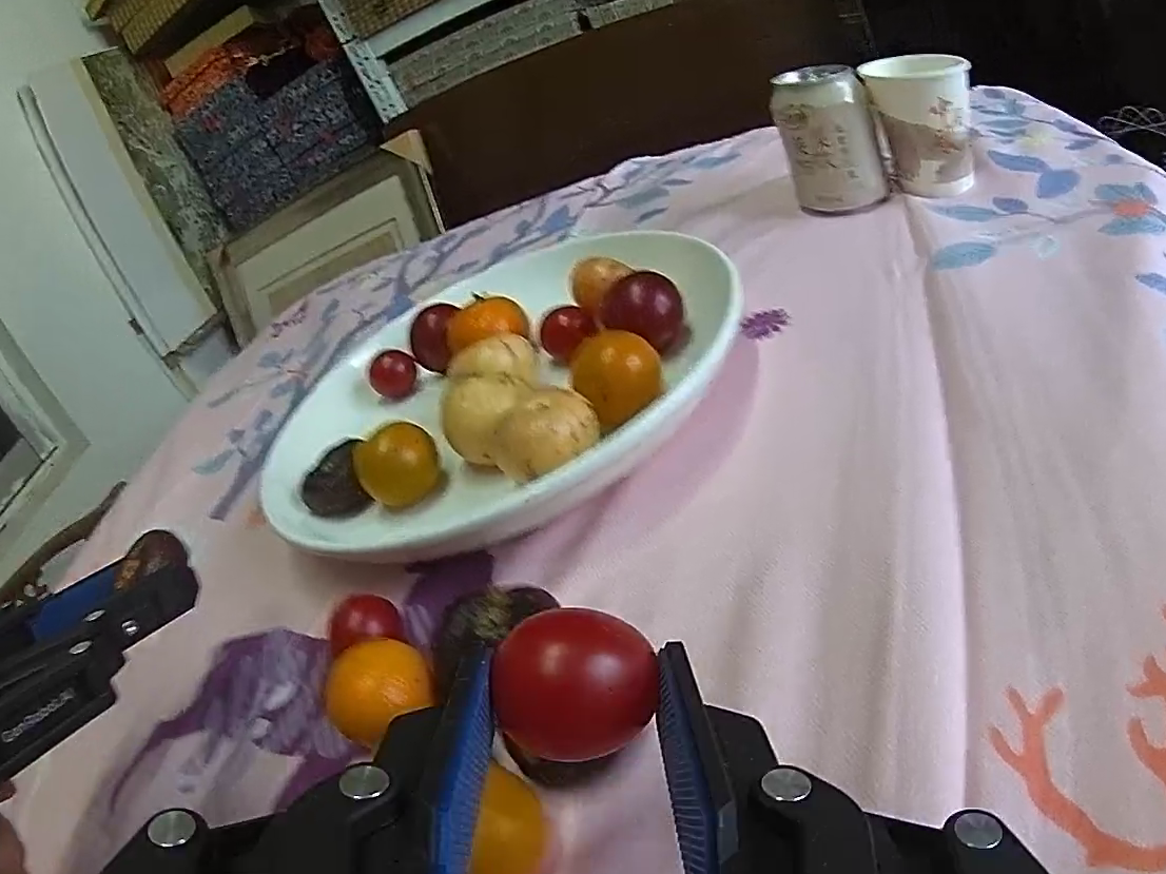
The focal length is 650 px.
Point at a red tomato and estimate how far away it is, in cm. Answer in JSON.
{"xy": [570, 675], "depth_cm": 11.0}
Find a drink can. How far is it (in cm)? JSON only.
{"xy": [822, 118], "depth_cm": 31.9}
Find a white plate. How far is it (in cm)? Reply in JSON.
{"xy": [705, 275], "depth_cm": 30.0}
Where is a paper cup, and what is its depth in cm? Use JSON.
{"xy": [921, 95], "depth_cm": 28.3}
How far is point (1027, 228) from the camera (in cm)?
25.9
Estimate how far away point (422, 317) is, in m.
0.366
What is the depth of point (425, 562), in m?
0.266
